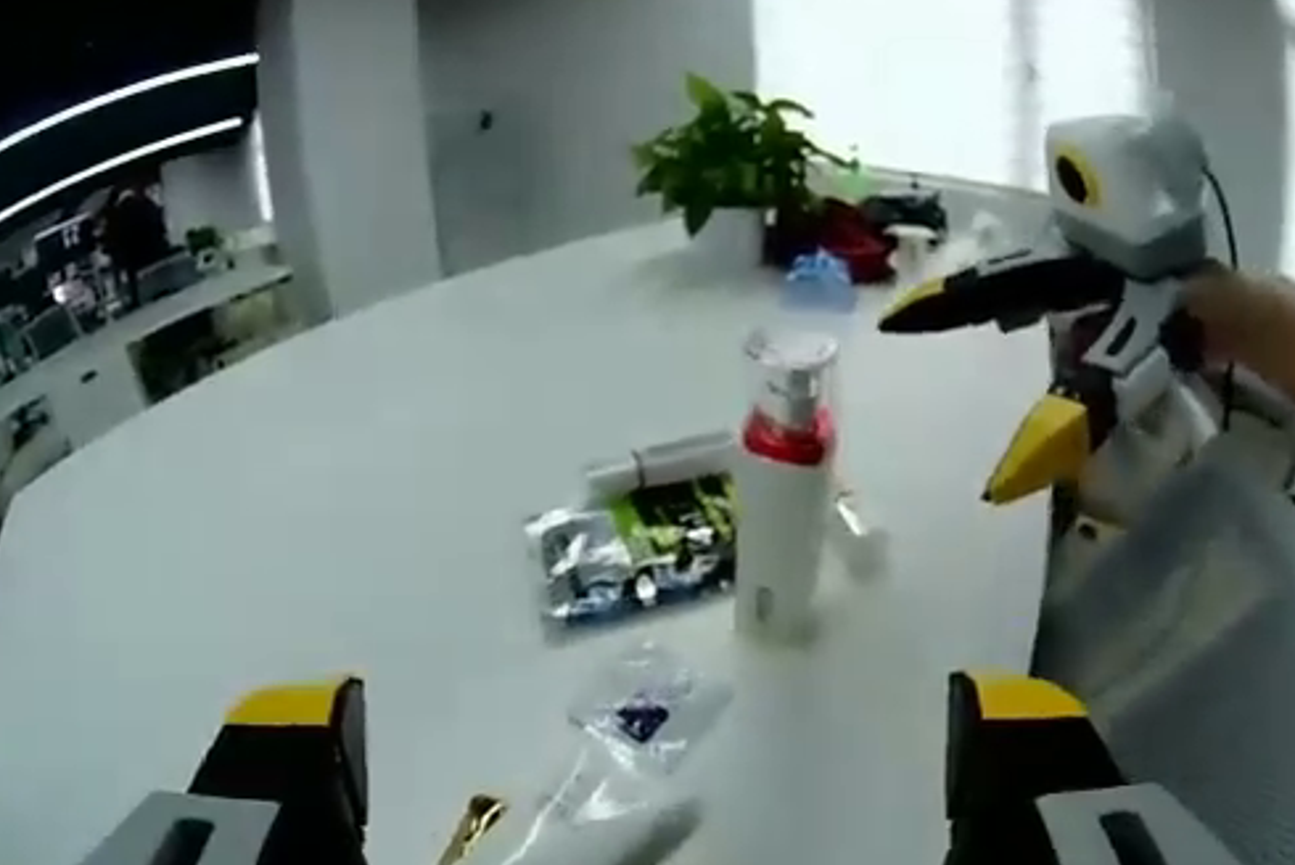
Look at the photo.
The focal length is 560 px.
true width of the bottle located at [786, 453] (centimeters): 4
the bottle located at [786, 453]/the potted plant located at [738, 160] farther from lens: potted plant
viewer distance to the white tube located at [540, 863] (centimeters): 17
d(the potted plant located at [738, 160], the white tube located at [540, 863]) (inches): 37
